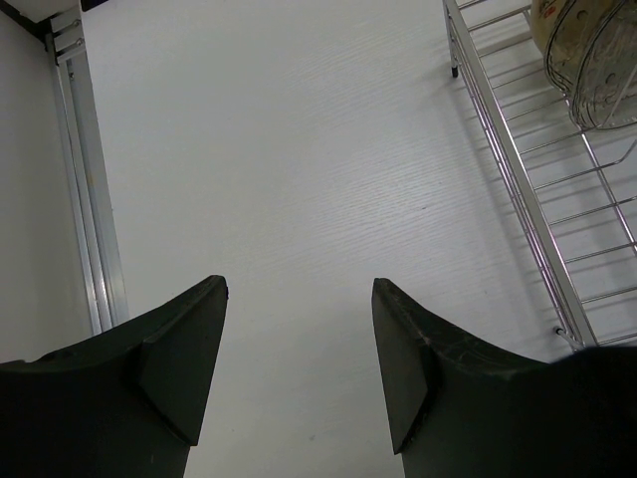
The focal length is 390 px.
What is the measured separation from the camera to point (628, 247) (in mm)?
297

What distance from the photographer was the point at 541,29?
0.279 metres

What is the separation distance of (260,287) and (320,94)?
19.5cm

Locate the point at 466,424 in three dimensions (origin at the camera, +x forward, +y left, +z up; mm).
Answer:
(60, -24, -28)

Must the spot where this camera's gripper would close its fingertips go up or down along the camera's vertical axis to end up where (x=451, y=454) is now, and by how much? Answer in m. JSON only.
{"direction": "down", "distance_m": 0.021}

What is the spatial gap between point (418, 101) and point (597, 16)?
0.139m

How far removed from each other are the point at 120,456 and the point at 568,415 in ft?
0.249

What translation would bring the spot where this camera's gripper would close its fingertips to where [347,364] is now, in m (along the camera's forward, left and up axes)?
(0.185, -0.037, -0.088)

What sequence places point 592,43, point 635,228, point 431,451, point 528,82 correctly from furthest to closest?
point 528,82 > point 635,228 > point 592,43 > point 431,451

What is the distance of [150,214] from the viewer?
1.330ft

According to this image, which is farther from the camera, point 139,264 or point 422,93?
point 139,264

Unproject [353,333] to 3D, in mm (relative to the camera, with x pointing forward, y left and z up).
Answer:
(338, -37, -78)

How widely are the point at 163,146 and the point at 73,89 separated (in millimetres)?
186

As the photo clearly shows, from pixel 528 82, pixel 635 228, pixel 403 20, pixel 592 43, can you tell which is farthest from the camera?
pixel 403 20

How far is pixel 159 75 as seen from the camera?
43.0 cm

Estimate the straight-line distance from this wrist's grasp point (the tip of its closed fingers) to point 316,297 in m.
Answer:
0.204

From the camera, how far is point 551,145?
0.322 m

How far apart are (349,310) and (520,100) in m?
0.233

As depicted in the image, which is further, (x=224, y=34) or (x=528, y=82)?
(x=224, y=34)

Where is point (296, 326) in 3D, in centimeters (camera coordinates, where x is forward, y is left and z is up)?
(35.1, 1.3, -7.5)

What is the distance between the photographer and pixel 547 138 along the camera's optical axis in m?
0.324

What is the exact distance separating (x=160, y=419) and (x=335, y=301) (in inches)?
10.35

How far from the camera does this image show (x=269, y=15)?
1.337ft

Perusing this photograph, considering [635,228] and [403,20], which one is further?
[403,20]

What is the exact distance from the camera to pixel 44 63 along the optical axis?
1.674ft

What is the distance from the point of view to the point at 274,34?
40.3 cm

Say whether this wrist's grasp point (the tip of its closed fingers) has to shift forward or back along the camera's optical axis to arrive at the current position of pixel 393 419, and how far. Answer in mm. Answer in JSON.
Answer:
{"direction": "back", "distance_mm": 39}
